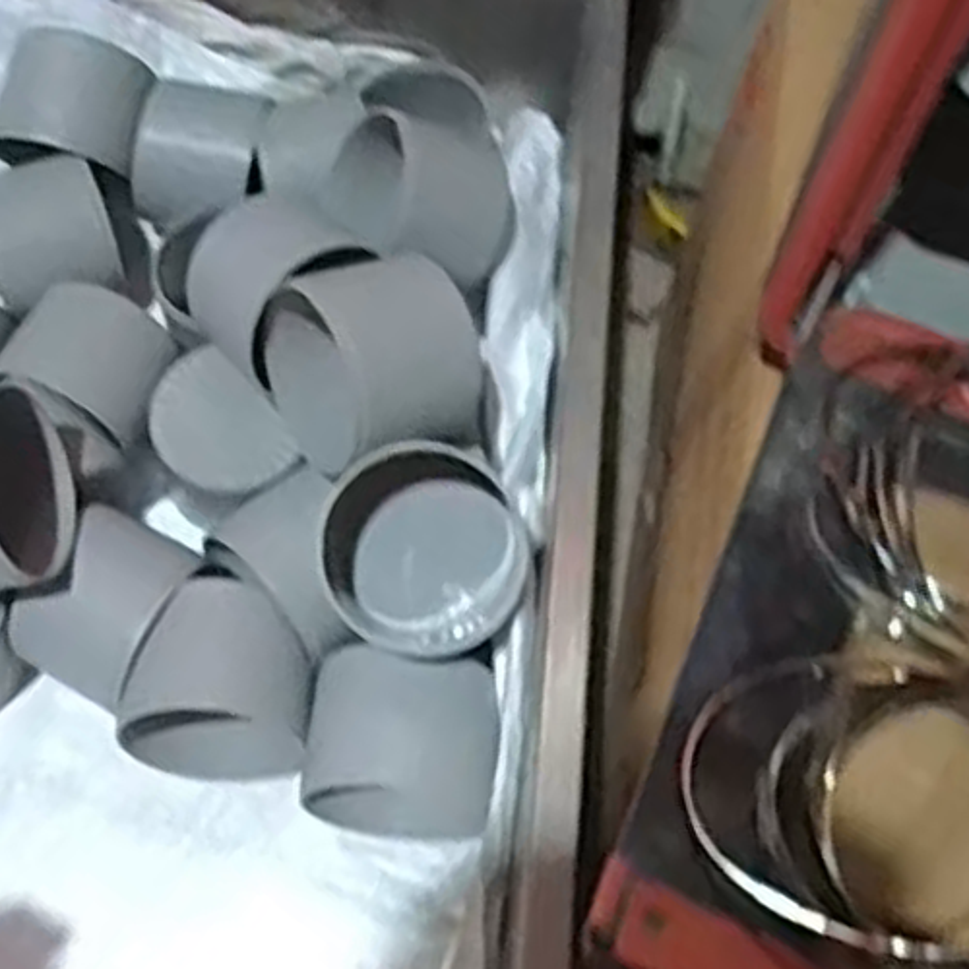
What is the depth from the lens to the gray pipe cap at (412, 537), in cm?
69.7
